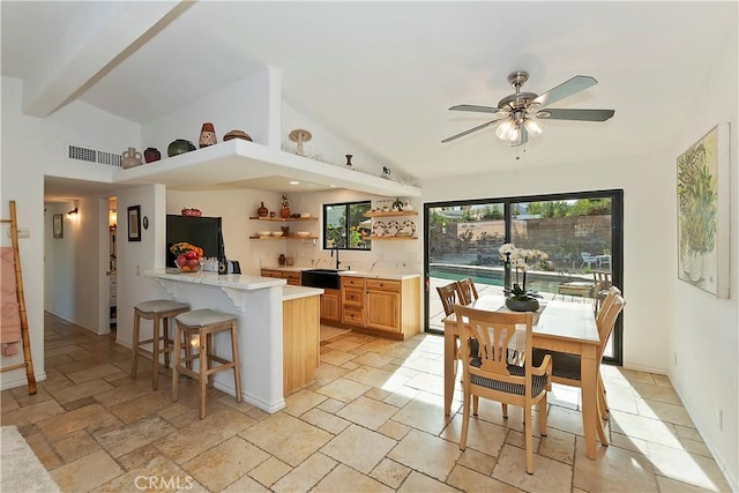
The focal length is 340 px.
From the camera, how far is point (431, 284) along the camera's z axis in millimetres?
5305

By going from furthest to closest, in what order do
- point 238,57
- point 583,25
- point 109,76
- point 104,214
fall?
point 104,214 > point 109,76 > point 238,57 > point 583,25

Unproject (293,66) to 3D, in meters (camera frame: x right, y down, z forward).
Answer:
(-0.62, -1.49, 2.84)

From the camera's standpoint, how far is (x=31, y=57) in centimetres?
289

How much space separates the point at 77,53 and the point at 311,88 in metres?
1.66

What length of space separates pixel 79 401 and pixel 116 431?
0.83 m

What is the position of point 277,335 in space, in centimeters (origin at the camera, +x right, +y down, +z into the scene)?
(-78, 75, 291)

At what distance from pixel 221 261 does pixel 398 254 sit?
9.26ft

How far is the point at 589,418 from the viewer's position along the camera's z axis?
2275 millimetres

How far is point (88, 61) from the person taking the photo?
2324 millimetres

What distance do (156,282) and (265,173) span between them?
199cm

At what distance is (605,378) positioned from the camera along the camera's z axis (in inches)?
141

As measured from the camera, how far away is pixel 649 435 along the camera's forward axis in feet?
8.27

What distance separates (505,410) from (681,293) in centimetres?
197

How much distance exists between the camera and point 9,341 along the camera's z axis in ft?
10.5

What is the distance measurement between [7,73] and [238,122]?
2256 millimetres

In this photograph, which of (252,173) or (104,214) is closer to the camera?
(252,173)

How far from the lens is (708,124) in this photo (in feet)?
8.00

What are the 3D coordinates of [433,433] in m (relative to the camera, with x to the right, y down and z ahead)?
(0.47, 1.38, 2.54)

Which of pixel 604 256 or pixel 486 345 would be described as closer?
pixel 486 345

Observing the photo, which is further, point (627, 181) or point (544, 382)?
point (627, 181)

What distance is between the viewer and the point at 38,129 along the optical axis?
3475 millimetres

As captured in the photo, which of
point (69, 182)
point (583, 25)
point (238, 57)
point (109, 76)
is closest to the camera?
point (583, 25)
